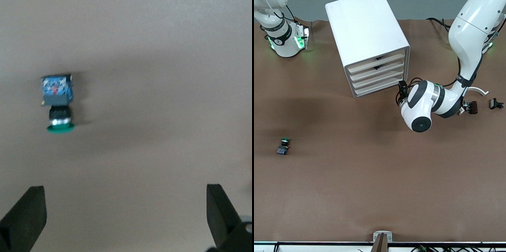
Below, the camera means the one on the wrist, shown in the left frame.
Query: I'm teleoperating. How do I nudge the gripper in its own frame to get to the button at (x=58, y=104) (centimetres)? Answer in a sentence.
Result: Go 10.4 cm to the left, 1.5 cm up and 21.5 cm forward.
